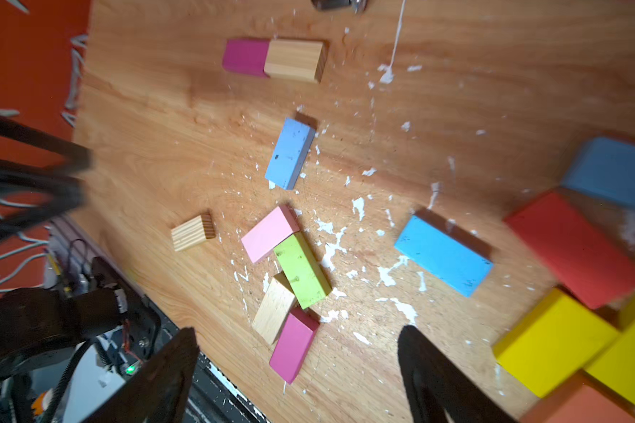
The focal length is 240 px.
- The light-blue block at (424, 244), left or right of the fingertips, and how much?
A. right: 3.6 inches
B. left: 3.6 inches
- A
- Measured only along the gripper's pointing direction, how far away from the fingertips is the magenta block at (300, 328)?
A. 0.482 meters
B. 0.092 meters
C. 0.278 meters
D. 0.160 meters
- B
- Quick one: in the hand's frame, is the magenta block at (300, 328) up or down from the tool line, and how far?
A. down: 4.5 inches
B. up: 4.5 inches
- A
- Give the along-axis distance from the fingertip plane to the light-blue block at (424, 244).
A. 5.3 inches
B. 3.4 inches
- B
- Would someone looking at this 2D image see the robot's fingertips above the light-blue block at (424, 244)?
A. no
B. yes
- A
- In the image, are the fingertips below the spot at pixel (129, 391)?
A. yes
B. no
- B
